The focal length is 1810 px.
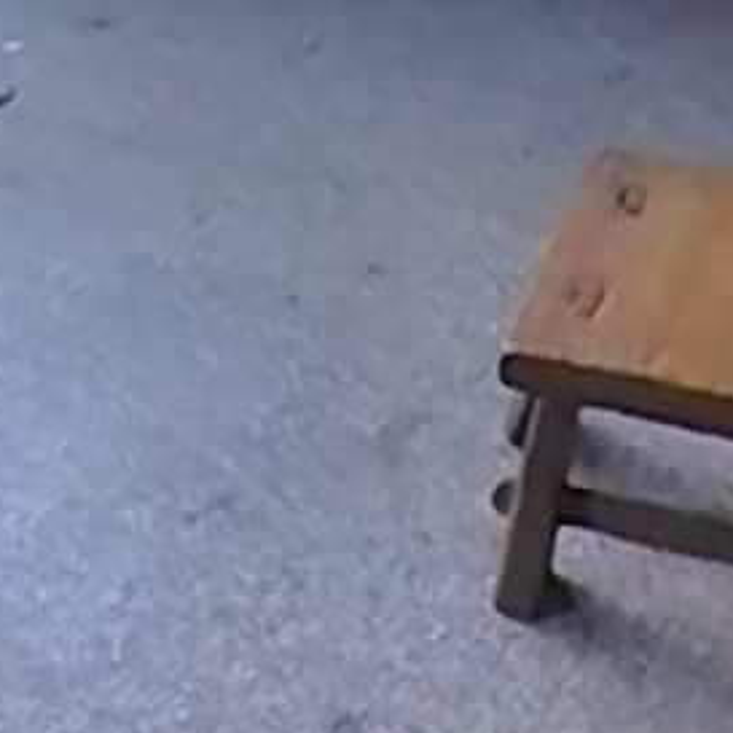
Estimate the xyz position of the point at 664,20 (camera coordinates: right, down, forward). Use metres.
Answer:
(0.266, -0.310, 1.643)

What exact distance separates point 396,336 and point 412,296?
0.167 feet

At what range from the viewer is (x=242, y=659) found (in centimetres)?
99.0

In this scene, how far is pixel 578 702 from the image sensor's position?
3.197 ft

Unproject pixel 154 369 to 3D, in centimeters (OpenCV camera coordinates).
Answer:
(-14.0, 0.2, 119.3)

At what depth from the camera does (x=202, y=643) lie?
3.267 ft

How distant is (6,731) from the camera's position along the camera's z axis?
0.932 meters

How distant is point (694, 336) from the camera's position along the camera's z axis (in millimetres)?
926

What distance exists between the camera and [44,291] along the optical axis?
1.266 meters

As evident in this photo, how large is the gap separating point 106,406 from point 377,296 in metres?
0.228

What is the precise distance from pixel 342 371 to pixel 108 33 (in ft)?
1.719

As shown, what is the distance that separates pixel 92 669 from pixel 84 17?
806 millimetres

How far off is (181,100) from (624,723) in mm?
704

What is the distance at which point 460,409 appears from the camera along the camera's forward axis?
1.176m

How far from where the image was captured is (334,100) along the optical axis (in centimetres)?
146.4

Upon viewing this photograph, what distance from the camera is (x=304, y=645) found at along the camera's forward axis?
100.0cm

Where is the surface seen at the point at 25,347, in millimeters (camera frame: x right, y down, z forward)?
(-229, -13, 1207)
